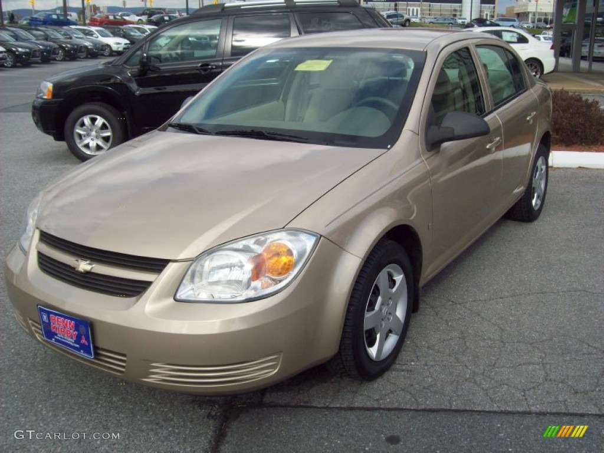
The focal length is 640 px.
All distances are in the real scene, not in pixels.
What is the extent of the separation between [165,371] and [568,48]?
27.6m

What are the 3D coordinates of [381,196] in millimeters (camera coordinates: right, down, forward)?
(373, -140, 2986)

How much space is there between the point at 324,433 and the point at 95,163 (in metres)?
1.93

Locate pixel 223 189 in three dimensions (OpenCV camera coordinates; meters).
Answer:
(-0.36, -0.17, 2.92)

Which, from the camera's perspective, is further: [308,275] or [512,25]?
[512,25]

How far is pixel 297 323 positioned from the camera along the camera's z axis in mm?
2535

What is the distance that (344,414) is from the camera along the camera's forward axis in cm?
284

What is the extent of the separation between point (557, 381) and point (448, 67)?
193 centimetres

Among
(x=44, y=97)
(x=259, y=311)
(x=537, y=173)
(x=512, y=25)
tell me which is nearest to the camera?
(x=259, y=311)

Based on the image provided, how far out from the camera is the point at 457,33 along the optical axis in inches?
173

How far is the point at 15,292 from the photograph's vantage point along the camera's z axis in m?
2.89

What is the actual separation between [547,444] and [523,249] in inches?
99.6

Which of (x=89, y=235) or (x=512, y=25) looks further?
(x=512, y=25)

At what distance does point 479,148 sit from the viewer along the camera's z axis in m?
3.98

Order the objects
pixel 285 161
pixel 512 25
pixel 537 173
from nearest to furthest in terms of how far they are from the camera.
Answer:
pixel 285 161, pixel 537 173, pixel 512 25

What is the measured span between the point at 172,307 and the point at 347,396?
1.01 meters

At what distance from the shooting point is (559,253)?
190 inches

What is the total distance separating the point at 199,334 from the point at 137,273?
0.38 metres

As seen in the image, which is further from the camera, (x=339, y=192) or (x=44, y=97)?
(x=44, y=97)

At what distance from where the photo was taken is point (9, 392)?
3.03 m

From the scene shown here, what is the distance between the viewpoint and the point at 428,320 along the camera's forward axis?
3770 mm

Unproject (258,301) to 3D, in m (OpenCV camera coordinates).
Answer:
(-0.17, 0.29, 2.47)

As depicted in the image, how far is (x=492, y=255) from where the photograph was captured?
4832 millimetres
